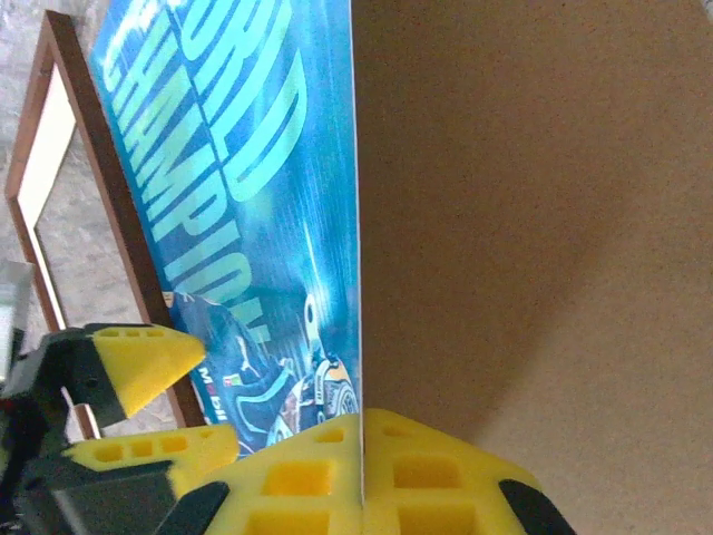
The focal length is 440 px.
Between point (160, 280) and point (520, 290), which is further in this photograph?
point (160, 280)

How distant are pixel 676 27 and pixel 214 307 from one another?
24.8 cm

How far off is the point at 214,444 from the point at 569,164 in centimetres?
16.7

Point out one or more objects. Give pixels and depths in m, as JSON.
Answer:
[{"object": "board", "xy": [535, 223], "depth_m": 0.130}]

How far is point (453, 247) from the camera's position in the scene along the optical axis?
150 mm

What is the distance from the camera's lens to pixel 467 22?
0.429 feet

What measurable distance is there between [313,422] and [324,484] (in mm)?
156

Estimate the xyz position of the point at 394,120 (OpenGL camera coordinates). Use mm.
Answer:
(13, 53, -155)

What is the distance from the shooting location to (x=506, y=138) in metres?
0.130

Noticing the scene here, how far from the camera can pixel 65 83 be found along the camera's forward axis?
1.087 feet

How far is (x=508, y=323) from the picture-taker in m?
0.142

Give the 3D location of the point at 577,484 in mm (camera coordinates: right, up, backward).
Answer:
(70, -69, -137)

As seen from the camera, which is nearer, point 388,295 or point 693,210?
point 693,210

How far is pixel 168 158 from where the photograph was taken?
0.269m

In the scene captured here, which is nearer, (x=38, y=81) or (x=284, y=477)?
(x=284, y=477)

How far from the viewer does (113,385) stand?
0.254 m

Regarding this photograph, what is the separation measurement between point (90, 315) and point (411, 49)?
45.9 centimetres

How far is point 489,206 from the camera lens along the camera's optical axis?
0.453ft
